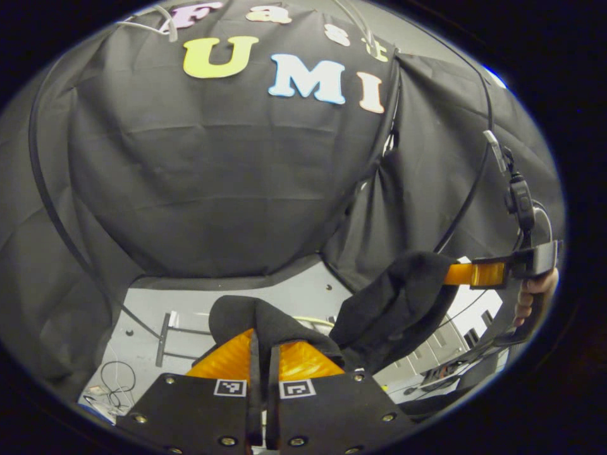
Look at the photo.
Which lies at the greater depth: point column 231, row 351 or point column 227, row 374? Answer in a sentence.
Depth comparison of point column 231, row 351 and point column 227, row 374: the farther is point column 231, row 351.
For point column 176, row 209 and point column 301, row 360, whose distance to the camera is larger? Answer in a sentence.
Of point column 176, row 209 and point column 301, row 360, the one farther from the camera is point column 176, row 209.
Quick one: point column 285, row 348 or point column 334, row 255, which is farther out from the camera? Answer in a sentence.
Of point column 334, row 255 and point column 285, row 348, the more distant from the viewpoint is point column 334, row 255.
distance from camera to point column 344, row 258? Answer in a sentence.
Point column 344, row 258 appears at a camera distance of 45.6 in.
